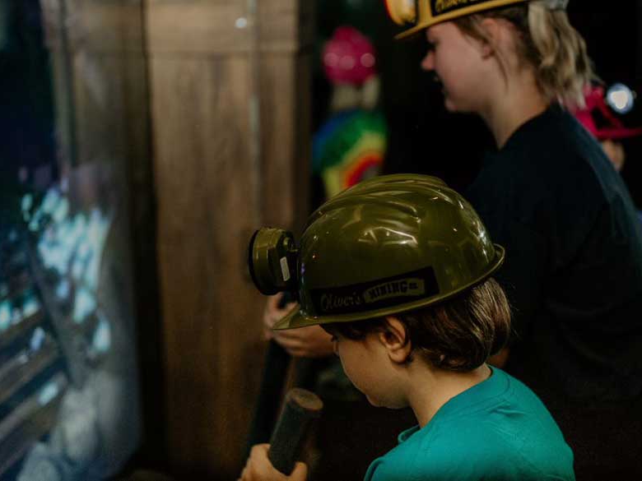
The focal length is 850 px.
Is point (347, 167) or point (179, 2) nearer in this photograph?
point (179, 2)

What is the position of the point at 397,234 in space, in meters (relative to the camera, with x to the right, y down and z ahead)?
(0.13, -0.01, 1.43)

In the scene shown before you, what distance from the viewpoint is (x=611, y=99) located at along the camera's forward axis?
3524 mm

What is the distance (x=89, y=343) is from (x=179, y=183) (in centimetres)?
74

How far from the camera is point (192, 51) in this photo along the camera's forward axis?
10.5 feet

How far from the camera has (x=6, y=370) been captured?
245 cm

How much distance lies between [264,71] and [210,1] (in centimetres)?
33

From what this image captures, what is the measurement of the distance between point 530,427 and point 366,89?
3206mm

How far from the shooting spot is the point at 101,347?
3.13 metres

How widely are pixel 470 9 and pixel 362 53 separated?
229 centimetres

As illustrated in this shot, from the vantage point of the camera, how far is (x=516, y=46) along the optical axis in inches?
90.1

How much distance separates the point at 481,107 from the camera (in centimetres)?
233

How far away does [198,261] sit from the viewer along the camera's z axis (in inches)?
135

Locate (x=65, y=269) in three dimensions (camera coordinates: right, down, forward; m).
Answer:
(-0.85, 0.10, 2.79)

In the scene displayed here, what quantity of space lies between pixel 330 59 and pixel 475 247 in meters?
3.20

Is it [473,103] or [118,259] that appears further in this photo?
[118,259]

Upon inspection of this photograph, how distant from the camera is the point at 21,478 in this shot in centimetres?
260

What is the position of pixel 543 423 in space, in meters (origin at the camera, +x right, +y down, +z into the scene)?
(0.39, 0.33, 1.52)

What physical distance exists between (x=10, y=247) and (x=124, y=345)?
3.23 ft

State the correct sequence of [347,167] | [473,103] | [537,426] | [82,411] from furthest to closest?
[347,167] > [82,411] > [473,103] > [537,426]

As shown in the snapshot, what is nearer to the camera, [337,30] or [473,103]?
[473,103]

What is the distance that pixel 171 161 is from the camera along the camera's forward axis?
3.34 m

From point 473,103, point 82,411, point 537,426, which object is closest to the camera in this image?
point 537,426
